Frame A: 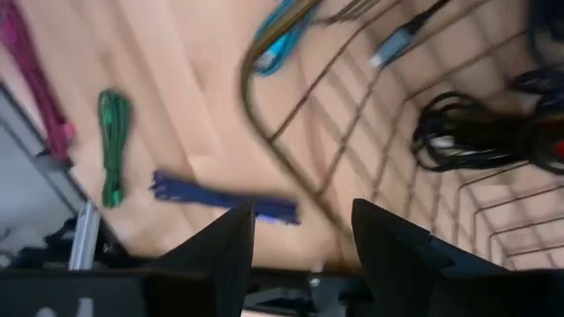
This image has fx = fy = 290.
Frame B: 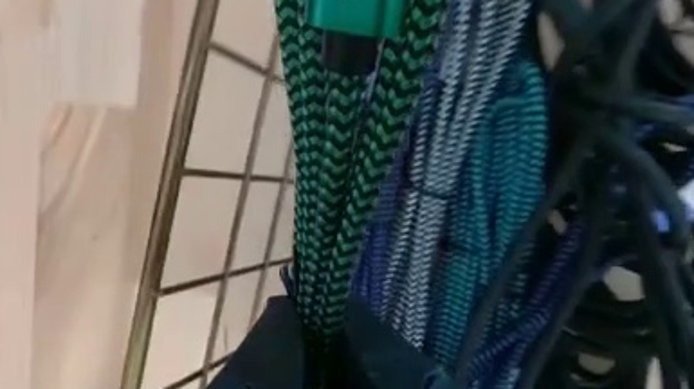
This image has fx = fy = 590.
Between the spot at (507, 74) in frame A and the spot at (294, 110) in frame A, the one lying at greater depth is the spot at (294, 110) in frame A.
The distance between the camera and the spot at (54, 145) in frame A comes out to 33.4 cm.
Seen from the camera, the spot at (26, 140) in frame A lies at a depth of 35.9 cm.
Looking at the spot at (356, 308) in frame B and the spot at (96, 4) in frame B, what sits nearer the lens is the spot at (356, 308) in frame B.
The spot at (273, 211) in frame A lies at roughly 28.1 cm from the camera.
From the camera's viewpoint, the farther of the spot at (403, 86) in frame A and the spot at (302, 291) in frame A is the spot at (302, 291) in frame A.
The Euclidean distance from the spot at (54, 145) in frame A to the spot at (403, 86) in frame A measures 37.7 cm.
